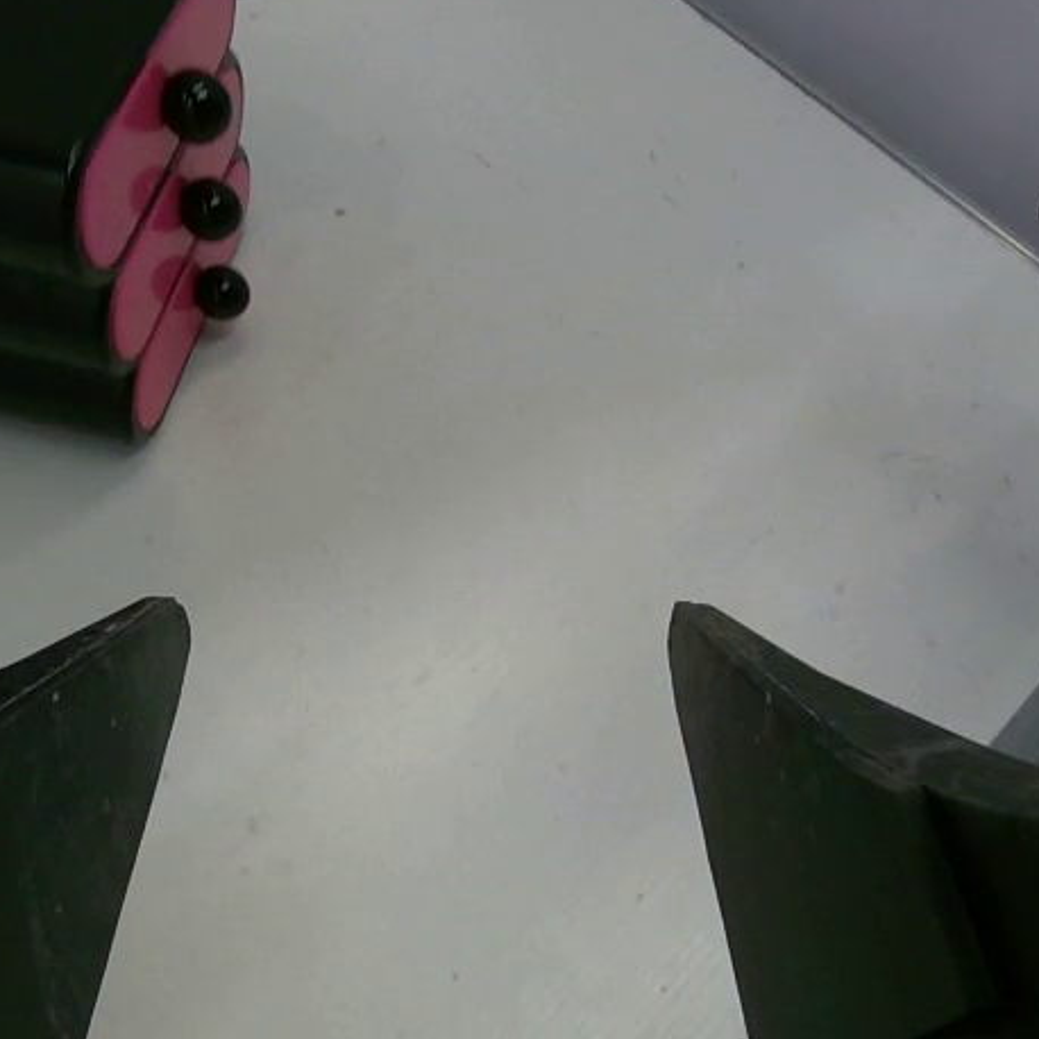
the round black knob located at (196, 105) depth estimate - 37.3 centimetres
the round black knob located at (196, 105) width (real) - 2.9 centimetres
